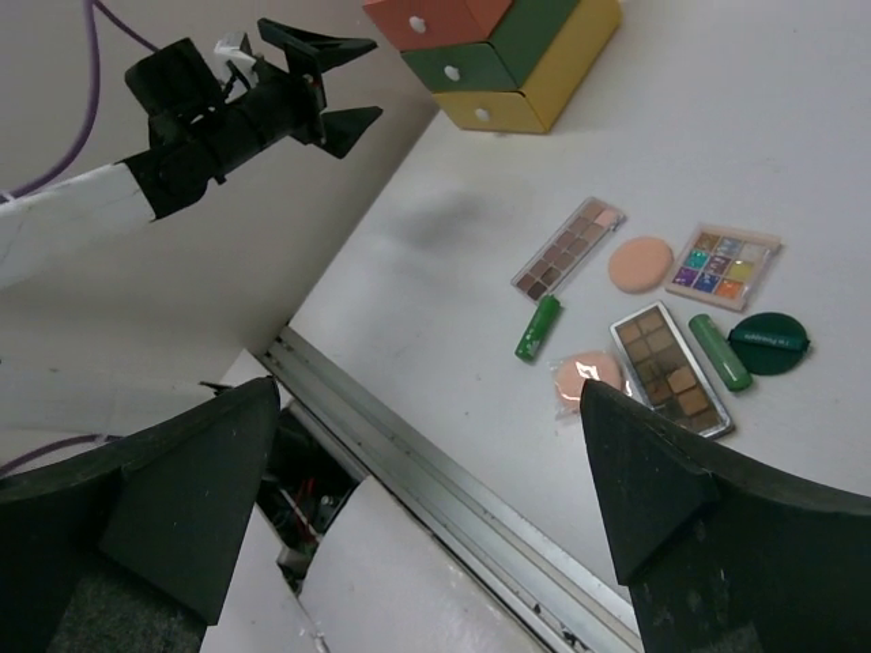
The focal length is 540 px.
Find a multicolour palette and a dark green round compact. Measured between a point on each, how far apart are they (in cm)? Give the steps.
Multicolour palette: at (721, 265), depth: about 45.4 cm
Dark green round compact: at (769, 340), depth: about 39.8 cm
Offset in the image plane: about 6.3 cm
Depth offset = 45.4 - 39.8 = 5.6 cm
Distance = sqrt(offset in the image plane^2 + depth offset^2) = sqrt(6.3^2 + 5.6^2) = 8.4 cm
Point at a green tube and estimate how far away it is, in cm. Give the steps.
Pixel: (730, 367)
Edges: (694, 318), (744, 388)
Size in pixels = sqrt((744 - 694)^2 + (388 - 318)^2) = 86 px
Physical size: about 6.7 cm
Distance = focal length * physical size / size in pixels = 540 * 6.7 / 86 = 42.1 cm
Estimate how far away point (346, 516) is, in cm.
56.2
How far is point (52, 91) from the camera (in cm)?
62.2
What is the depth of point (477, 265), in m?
0.642
